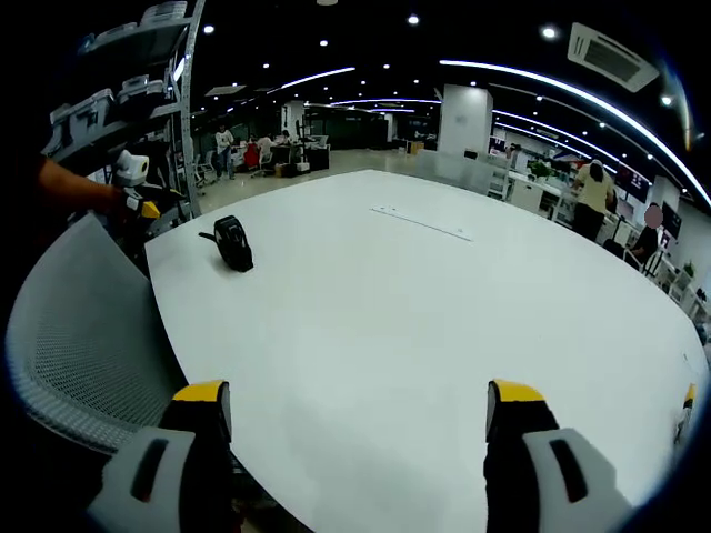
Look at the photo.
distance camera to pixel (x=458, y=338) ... 10.8 in
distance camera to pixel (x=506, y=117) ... 168.7 in
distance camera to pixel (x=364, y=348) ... 10.3 in
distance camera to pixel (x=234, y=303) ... 12.3 in
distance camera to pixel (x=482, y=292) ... 13.9 in
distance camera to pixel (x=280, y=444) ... 6.3 in
